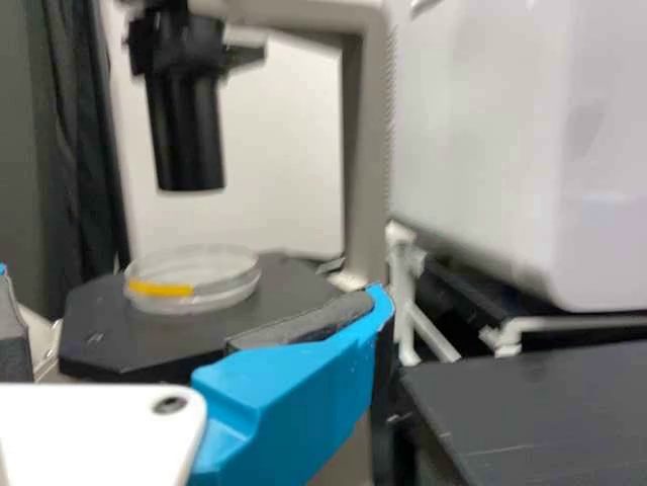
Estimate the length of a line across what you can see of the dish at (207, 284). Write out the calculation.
Real size ≈ 9.0 cm
Opposite edges: (124, 279), (258, 279)
Size in pixels = 258 - 124 = 134 px
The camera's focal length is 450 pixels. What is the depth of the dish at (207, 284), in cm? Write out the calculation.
Depth = focal length · real size / size in pixels = 450 · 9.0 / 134 = 30.2 cm
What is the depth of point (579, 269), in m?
0.335
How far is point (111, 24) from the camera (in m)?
0.955
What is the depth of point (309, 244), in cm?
116.5
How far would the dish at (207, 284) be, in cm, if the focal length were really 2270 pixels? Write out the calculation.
Depth = focal length · real size / size in pixels = 2270 · 9.0 / 134 = 152.5 cm
